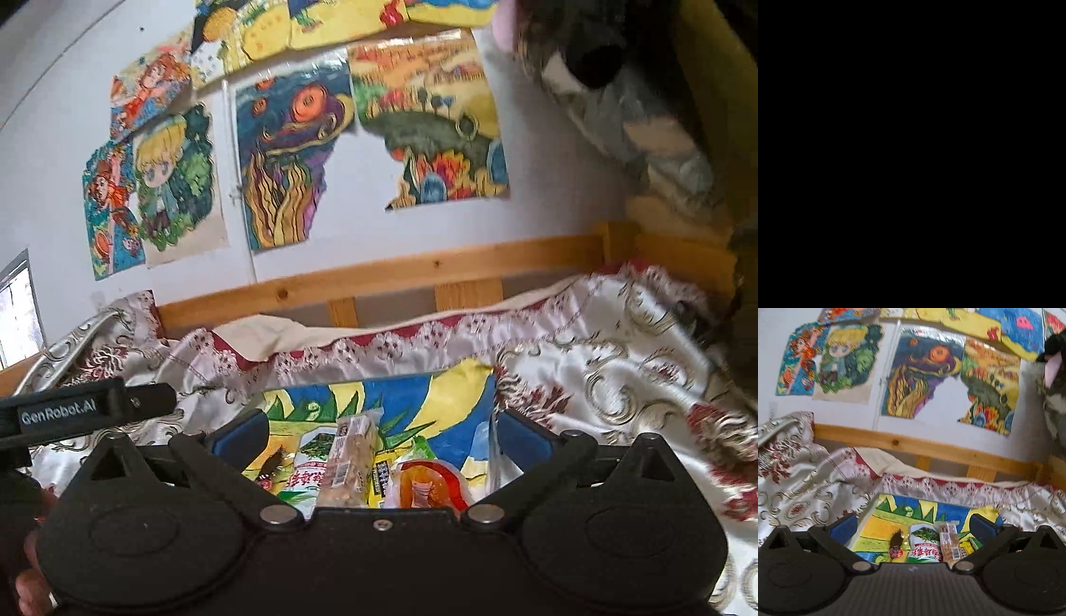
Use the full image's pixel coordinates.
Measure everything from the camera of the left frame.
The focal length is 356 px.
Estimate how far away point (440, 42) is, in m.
0.530
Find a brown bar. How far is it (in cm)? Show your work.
Pixel: (351, 459)
Endpoints: (328, 456), (373, 466)
Apparent size = √((373 - 328)² + (466 - 456)²) = 46 px
Physical size ≈ 4.6 cm
Depth = focal length × physical size / apparent size = 356 × 4.6 / 46 = 35.6 cm
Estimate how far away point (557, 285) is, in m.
0.525
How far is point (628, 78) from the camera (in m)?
0.263
